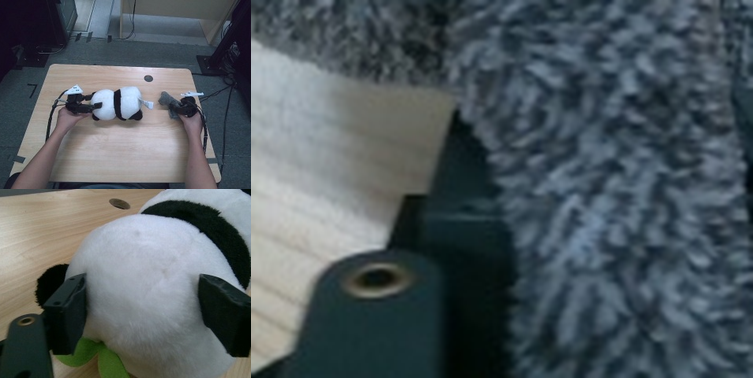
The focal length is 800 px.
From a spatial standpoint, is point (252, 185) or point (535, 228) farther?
point (252, 185)

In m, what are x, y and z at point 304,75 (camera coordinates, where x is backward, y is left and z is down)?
(-0.135, 0.033, -0.019)

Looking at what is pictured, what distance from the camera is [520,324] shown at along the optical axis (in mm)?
76

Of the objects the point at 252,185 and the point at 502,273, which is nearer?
the point at 502,273

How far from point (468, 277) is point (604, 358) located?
0.047ft

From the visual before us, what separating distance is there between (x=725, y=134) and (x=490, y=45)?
0.98 inches

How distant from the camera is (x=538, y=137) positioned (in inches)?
3.01

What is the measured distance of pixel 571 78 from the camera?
0.076 m

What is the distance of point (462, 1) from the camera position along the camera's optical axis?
0.077 meters

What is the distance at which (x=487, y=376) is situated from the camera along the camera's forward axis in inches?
3.07

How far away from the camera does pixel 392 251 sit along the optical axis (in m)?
0.076

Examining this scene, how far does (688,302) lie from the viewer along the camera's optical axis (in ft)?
0.239

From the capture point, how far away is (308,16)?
81 millimetres

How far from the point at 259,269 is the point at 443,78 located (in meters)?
0.054

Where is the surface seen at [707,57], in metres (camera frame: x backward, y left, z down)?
(-0.078, -0.021, -0.013)

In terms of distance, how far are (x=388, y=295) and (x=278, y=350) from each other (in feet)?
0.182

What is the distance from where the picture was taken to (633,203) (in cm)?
7.4

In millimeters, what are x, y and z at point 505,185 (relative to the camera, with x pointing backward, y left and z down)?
(-78, -1, 0)

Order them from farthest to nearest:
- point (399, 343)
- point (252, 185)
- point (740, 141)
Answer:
point (252, 185)
point (740, 141)
point (399, 343)

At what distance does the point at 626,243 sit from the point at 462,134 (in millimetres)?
25

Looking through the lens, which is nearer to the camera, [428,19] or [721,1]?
[428,19]

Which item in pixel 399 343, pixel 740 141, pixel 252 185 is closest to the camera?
pixel 399 343
